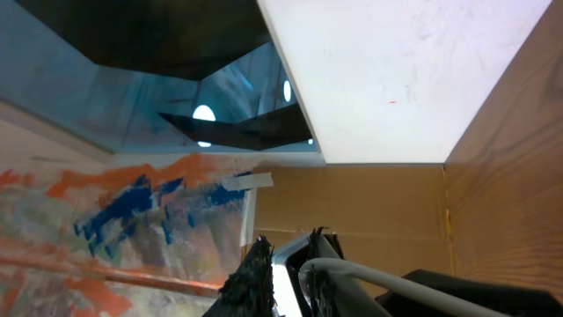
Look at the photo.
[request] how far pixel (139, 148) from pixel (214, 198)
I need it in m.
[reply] 0.437 metres
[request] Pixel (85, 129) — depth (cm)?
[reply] 106.2 centimetres
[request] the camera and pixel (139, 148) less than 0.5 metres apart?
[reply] No
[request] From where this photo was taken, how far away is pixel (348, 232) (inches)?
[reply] 33.0 inches
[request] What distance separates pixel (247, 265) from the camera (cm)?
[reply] 7.8 centimetres
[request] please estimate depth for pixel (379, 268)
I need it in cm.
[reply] 78.0 centimetres
